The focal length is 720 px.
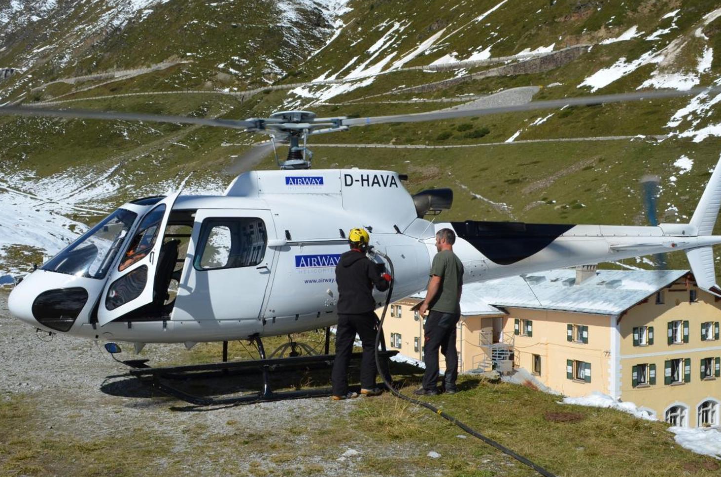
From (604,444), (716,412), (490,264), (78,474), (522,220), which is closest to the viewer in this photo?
(78,474)

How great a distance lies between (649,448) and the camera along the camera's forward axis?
8388 millimetres

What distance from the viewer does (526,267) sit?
13121mm

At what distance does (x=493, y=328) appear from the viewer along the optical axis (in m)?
43.3

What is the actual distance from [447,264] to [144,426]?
4.81 m

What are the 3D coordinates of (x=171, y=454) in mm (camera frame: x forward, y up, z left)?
(7774, -2335, 2040)

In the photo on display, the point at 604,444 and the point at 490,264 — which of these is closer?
the point at 604,444

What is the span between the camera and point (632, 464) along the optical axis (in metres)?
7.69

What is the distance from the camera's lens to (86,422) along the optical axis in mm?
9061

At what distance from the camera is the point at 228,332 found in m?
10.6

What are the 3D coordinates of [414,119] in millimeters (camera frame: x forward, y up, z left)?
(11461, 1892, -863)

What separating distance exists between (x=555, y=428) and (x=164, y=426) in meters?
4.92

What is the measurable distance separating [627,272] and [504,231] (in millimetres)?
31463

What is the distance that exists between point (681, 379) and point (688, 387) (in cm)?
64

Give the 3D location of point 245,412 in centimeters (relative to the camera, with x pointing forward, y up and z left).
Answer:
(964, -234, 154)

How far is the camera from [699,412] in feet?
132

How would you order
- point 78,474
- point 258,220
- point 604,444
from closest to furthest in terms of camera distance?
point 78,474 < point 604,444 < point 258,220

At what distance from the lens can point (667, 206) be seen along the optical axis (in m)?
61.5

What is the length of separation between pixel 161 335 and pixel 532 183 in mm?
69021

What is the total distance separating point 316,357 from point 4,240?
32267mm

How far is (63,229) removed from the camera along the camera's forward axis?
45958 mm

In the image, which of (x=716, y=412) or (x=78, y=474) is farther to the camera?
(x=716, y=412)
